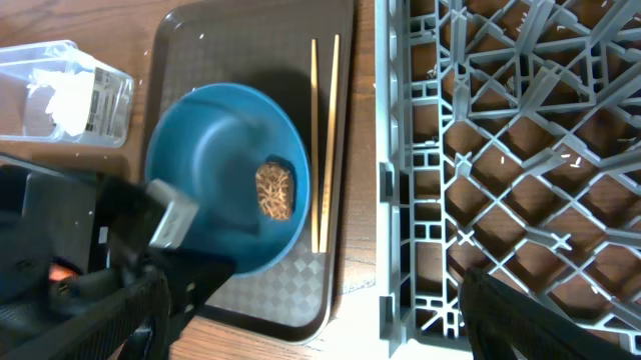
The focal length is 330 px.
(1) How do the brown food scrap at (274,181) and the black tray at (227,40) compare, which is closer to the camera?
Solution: brown food scrap
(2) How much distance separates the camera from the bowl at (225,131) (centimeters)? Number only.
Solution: 39
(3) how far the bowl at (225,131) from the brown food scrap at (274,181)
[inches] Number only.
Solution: 4
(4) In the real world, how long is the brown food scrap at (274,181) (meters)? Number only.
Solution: 0.06
